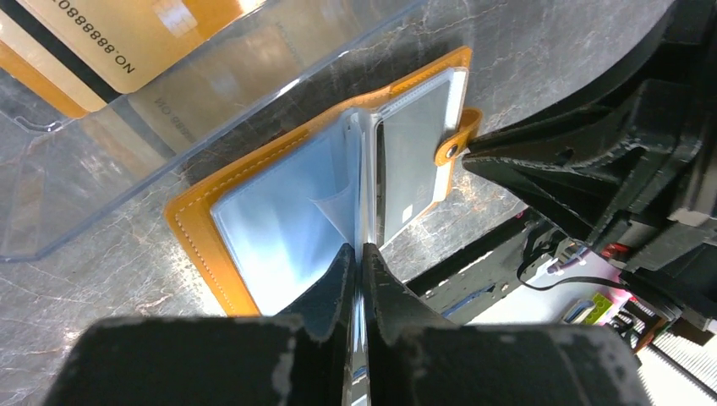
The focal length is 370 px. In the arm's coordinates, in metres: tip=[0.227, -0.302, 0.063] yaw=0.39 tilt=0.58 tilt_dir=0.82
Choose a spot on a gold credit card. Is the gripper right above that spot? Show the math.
Gold credit card: at (130, 37)
Going straight down, the gripper lands at: (344, 231)
Error right in the picture ≈ -0.054 m
Error up in the picture ≈ 0.079 m
Picture right, in the arm's axes = (cos(yaw), sin(yaw)) = (cos(0.39), sin(0.39)) = (0.925, 0.380)
Picture up, in the arm's axes = (-sin(yaw), cos(yaw)) = (-0.380, 0.925)
Move = error right × picture right + error up × picture up = -0.054 × (0.925, 0.380) + 0.079 × (-0.380, 0.925) = (-0.080, 0.053) m
Target = tip + move = (0.227, -0.302) + (-0.080, 0.053) = (0.147, -0.249) m
Length of the move = √((-0.080)² + 0.053²) = 0.096 m
Lined up (within 0.02 m)? 0.096 ≥ 0.02, so no
